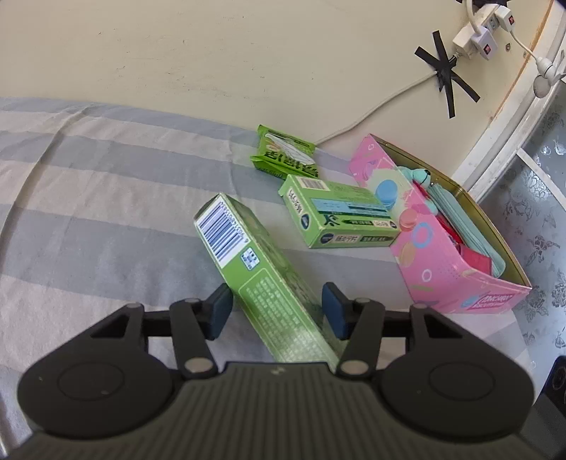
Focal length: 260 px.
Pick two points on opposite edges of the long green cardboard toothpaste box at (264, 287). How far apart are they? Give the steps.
Real span ~ 3.6 cm
Endpoints: (241, 303), (294, 269)
Span in the image = sqrt((294 - 241)**2 + (303 - 269)**2) = 63 px
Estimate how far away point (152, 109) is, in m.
0.33
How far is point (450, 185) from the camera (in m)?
0.49
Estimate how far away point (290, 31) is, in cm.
29.1
